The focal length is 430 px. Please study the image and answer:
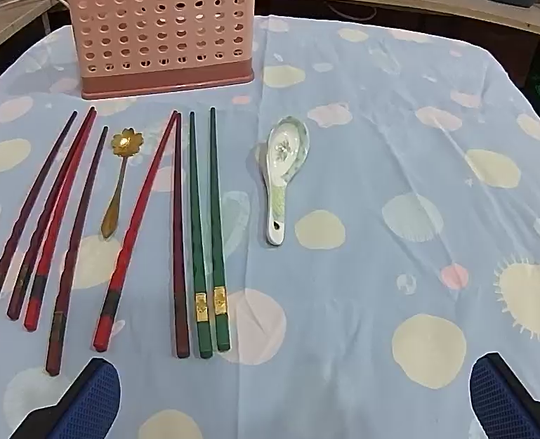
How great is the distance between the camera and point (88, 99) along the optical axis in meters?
0.415

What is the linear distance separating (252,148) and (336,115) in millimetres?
92

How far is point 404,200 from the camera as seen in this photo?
312 millimetres

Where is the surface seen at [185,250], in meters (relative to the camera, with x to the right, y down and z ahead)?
(-0.055, 0.020, 0.278)

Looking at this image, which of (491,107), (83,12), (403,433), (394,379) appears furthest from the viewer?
(491,107)

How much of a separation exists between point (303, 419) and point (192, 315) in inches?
3.44

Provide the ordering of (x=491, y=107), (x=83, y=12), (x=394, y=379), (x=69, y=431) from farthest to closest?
(x=491, y=107) > (x=83, y=12) > (x=394, y=379) > (x=69, y=431)

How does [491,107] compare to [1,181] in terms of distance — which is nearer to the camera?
[1,181]

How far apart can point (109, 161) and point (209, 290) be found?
16.0 centimetres

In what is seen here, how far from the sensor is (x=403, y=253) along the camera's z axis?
0.905 feet

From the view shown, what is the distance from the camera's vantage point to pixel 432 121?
39.4 centimetres

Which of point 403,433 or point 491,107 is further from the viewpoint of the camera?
point 491,107

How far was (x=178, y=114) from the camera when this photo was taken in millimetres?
385

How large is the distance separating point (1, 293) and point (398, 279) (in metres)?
0.261

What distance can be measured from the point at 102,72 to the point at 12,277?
9.22 inches

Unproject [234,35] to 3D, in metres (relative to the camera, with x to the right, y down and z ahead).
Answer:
(-0.037, -0.183, 0.406)

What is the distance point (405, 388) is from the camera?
0.690 ft

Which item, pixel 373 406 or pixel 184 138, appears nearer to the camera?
pixel 373 406

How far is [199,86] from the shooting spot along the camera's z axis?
1.402ft

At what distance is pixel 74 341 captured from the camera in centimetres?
22.9

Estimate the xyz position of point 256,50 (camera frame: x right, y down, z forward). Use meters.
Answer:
(-0.018, -0.202, 0.494)

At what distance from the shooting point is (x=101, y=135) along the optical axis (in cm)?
36.6

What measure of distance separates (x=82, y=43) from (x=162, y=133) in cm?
13.5
